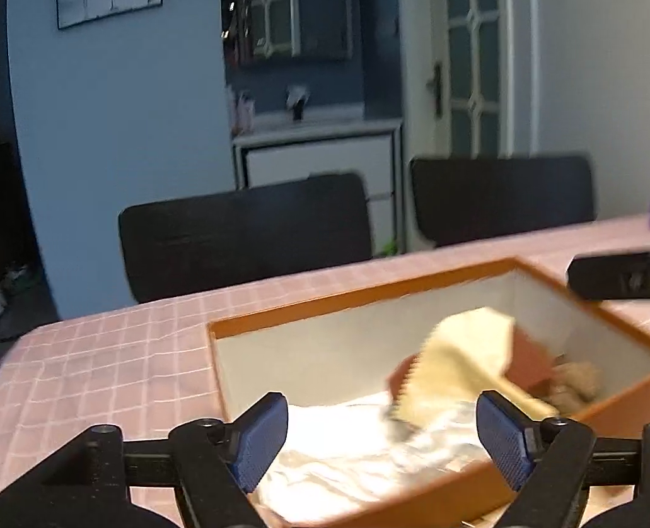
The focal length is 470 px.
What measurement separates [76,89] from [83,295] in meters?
0.862

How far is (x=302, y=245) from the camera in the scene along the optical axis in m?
0.758

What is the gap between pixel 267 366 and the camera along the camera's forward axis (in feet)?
1.233

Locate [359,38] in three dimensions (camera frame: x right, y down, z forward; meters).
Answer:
(0.159, -1.221, 2.344)

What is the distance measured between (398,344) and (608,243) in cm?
54.8

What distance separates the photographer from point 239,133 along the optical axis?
7.325 feet

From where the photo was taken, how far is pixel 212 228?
2.383ft

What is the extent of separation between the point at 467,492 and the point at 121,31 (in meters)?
1.911

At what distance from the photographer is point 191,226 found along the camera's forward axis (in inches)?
28.30

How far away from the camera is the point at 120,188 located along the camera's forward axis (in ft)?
5.842

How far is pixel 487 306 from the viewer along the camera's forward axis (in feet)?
1.405

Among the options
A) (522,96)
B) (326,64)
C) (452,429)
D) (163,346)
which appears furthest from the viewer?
(326,64)

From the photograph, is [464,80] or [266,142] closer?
[464,80]

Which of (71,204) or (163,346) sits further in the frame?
(71,204)

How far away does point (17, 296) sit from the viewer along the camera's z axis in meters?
2.629

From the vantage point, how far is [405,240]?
2.218m

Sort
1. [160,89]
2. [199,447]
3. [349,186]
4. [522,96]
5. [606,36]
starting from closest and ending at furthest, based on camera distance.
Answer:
[199,447], [349,186], [606,36], [522,96], [160,89]

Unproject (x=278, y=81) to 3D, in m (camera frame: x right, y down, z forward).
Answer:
(-0.261, -0.955, 2.342)

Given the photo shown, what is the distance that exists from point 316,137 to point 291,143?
11.3cm

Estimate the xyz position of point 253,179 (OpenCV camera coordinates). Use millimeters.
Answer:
(-313, -366, 2018)

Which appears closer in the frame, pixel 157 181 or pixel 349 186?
pixel 349 186

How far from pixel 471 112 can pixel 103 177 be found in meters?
1.488

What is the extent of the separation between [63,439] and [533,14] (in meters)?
1.427
